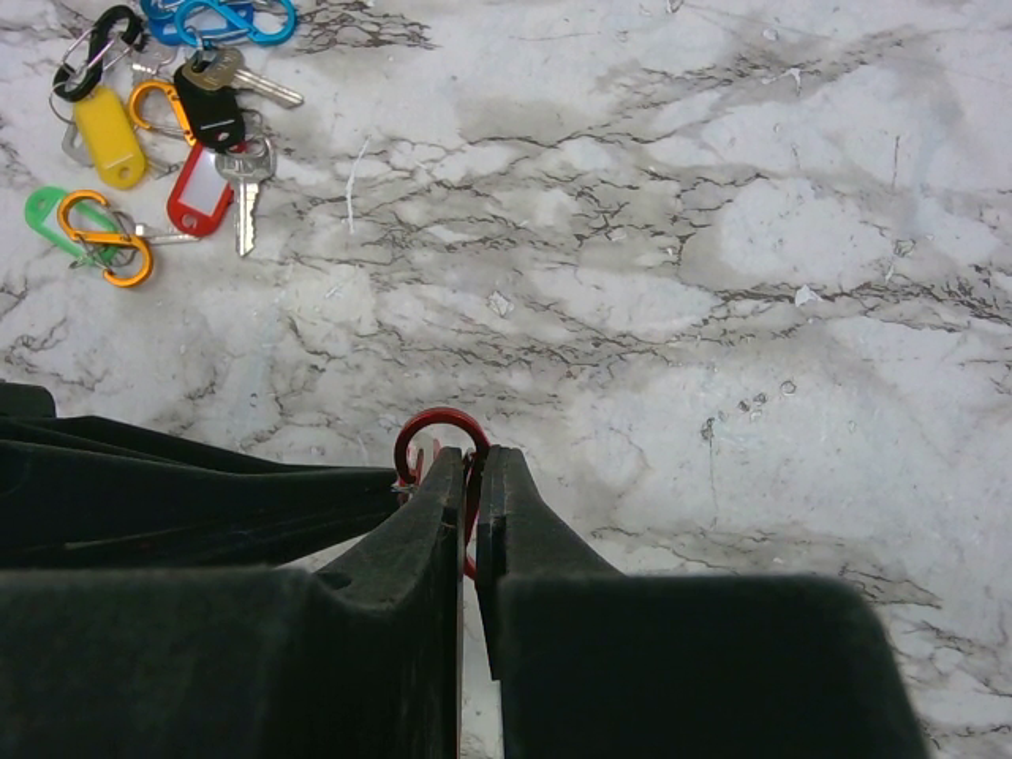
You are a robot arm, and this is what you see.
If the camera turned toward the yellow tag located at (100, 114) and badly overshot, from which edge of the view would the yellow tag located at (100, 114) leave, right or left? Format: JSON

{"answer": "right"}

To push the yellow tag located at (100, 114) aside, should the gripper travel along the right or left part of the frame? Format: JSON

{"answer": "left"}

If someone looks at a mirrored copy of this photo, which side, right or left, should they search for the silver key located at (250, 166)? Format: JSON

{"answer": "right"}

